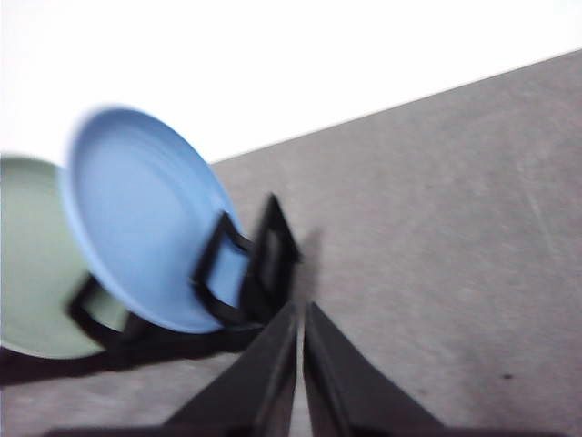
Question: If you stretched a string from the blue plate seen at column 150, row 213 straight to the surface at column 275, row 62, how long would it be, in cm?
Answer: 41.5

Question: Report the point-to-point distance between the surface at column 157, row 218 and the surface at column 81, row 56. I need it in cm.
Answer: 48.2

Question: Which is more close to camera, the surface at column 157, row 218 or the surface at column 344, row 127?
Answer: surface at column 157, row 218

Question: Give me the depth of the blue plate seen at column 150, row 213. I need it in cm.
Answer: 35.2

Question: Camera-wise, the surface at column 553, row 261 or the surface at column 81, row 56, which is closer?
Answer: surface at column 553, row 261

